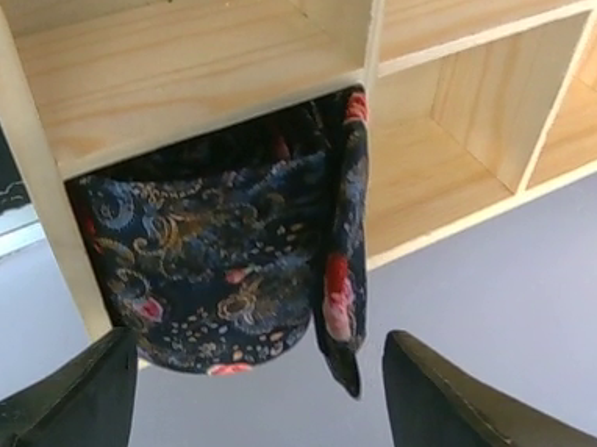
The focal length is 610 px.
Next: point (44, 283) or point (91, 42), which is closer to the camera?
Point (91, 42).
